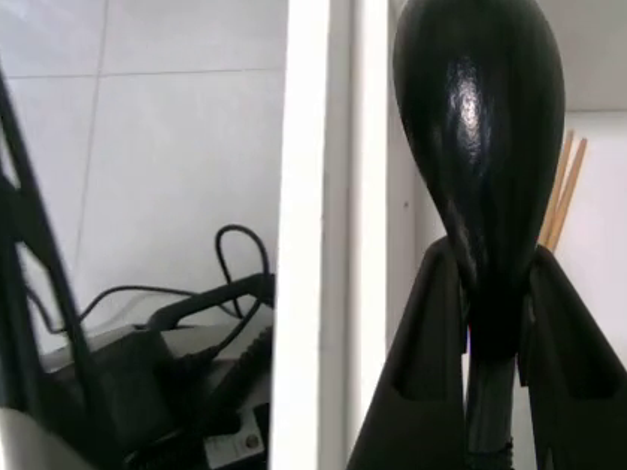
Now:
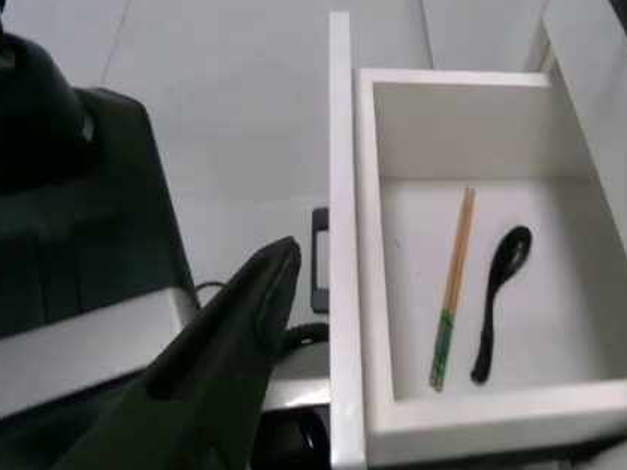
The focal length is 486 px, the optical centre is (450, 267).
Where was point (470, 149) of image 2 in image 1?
[578, 68]
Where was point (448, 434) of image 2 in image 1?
out of view
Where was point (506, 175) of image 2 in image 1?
out of view
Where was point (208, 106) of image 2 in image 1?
out of view
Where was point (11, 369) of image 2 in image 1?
out of view
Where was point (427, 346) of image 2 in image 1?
hidden
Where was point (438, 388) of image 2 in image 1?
hidden
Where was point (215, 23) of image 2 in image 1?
out of view
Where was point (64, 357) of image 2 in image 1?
out of view
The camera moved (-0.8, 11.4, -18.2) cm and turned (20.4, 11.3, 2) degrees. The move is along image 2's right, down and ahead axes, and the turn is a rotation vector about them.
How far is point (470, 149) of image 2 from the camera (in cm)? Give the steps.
In image 1: (578, 68)
Lens distortion: small
With the camera's turn undone = (578, 68) rotated by (-20.4, -11.3, -2) degrees = (469, 252)
Parallax in y = 252 − 149 = 103 px
Pixels from centre = 252 − 267 = -15 px
Depth = (focal length × move down − pixels from centre × move ahead) / parallax = (486 × 11.4 − (-15) × (-18.2)) / 103 = (5540.4 − 273) / 103 = 5267.4 / 103 = 51.1 cm
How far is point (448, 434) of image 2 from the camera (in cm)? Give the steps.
In image 1: out of view, so can't triangulate
Depth by eye ≈ 31.6 cm
